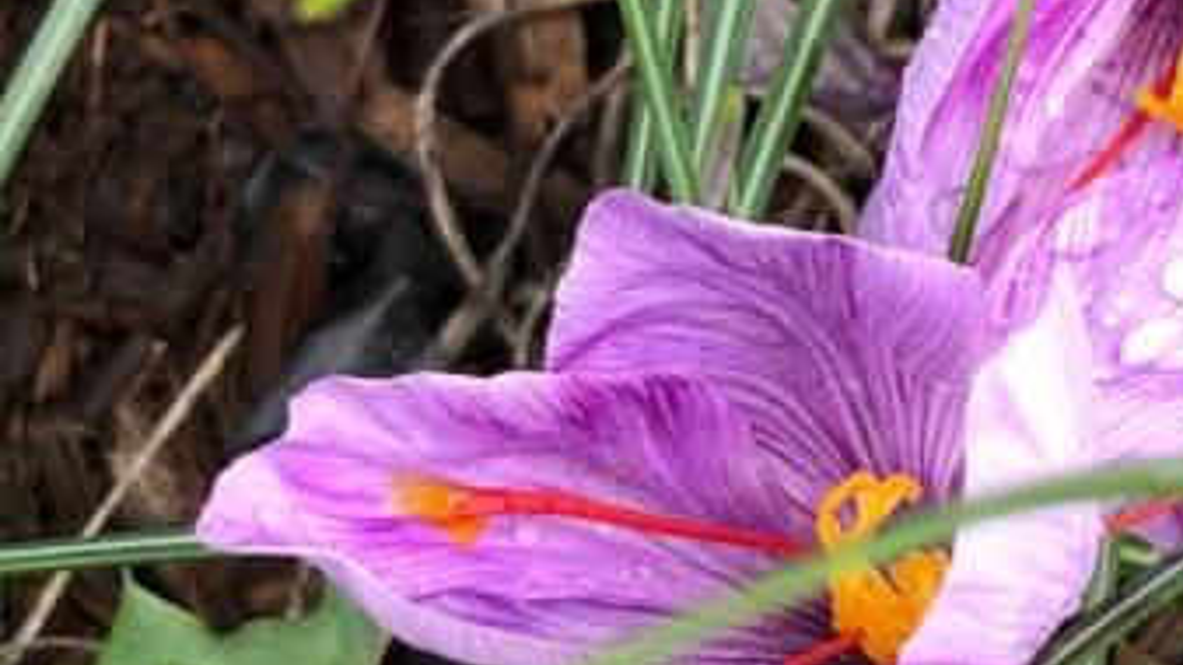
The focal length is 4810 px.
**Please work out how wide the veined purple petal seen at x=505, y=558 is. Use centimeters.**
1.6

